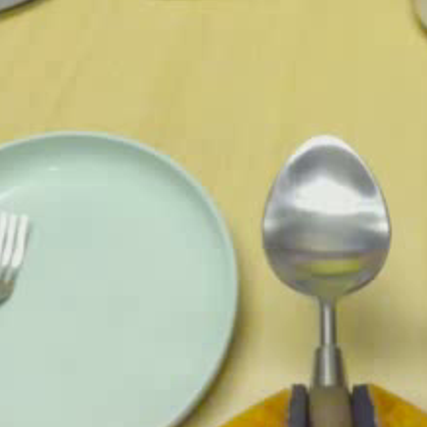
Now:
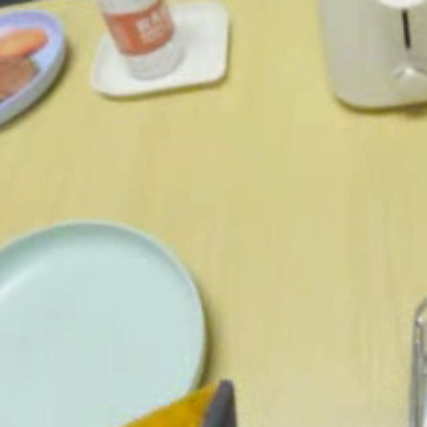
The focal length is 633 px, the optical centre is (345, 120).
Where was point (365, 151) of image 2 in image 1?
out of view
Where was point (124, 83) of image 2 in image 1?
out of view
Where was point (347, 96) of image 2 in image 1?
out of view
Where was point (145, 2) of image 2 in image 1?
out of view
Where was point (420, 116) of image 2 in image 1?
out of view
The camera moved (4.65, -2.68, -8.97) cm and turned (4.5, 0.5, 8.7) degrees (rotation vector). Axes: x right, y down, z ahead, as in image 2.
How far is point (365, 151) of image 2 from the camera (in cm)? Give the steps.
Match in image 1: out of view, so can't triangulate
Depth by eye: about 48.8 cm
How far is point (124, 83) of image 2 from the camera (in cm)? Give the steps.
Match in image 1: out of view, so can't triangulate
Depth by eye: about 58.4 cm
